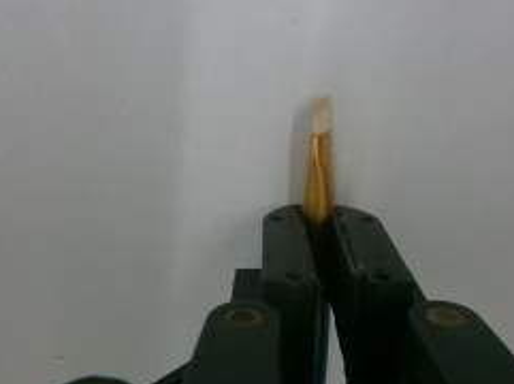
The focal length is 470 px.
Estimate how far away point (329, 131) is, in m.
0.096
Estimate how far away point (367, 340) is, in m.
0.073
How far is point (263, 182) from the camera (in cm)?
10.0
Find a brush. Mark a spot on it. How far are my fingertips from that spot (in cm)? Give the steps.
Where the fingertips would meet: pixel (313, 244), depth ≈ 11.2 cm
Brush: pixel (318, 163), depth ≈ 9.7 cm
Forward = object depth - fingertip depth = 9.7 - 11.2 = -1.5 cm
Right of the fingertips ≈ 0.0 cm
Down from the fingertips ≈ -1.8 cm
Straight-line distance = sqrt(forward^2 + right^2 + down^2) = sqrt((-1.5)^2 + 0.0^2 + (-1.8)^2) = 2.3 cm
